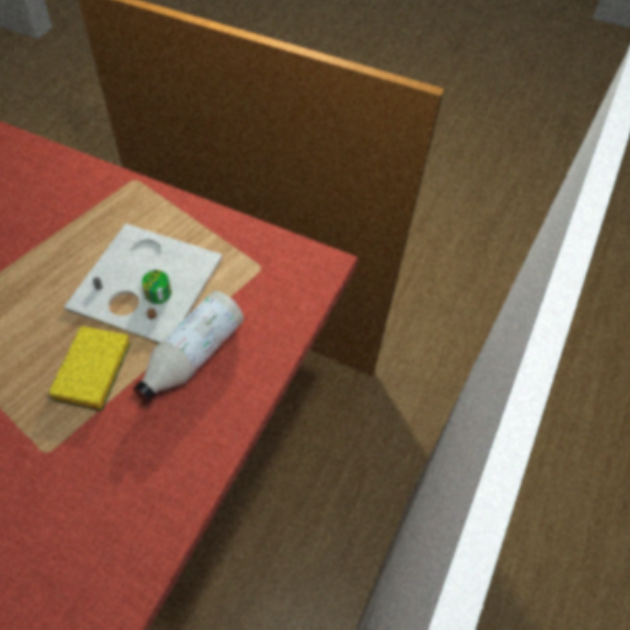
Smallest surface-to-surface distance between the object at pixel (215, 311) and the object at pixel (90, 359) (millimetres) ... 41
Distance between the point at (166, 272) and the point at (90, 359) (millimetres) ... 192
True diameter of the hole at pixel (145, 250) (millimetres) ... 51
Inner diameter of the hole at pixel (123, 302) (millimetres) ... 48
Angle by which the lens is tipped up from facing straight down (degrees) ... 35
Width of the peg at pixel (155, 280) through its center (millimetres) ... 42
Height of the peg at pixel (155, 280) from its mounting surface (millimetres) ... 32
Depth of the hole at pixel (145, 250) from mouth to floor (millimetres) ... 7
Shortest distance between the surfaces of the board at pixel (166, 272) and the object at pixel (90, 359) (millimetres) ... 14
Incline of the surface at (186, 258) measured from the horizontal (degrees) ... 0
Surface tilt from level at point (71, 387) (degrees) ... 1
